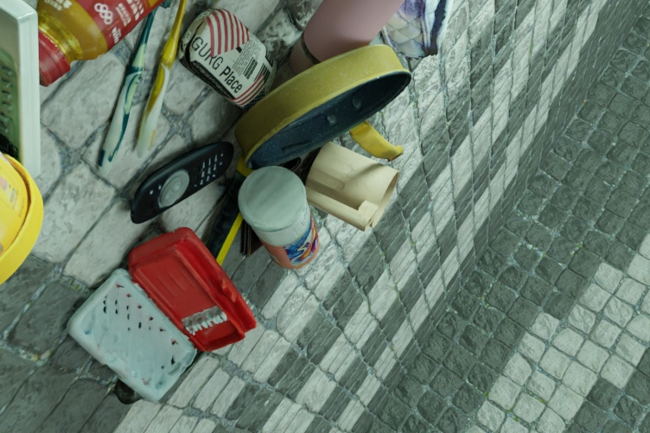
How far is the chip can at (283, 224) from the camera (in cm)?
91.7
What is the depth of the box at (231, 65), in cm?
74.3
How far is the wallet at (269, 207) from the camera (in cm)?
100.9
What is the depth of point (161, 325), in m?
0.816
